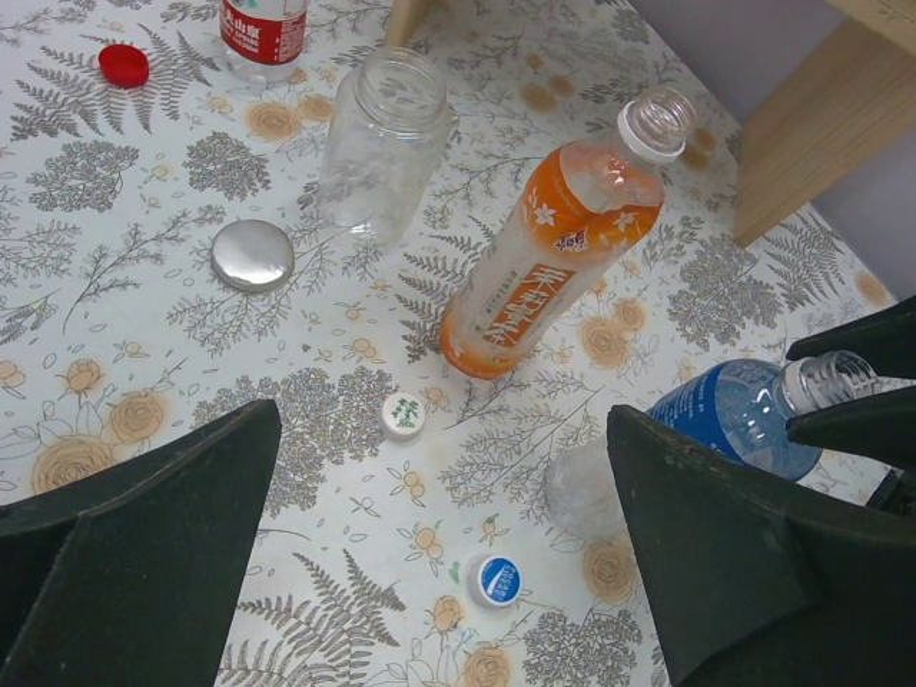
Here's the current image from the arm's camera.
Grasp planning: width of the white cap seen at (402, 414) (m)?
0.028
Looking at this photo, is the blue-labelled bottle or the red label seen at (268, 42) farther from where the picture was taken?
red label
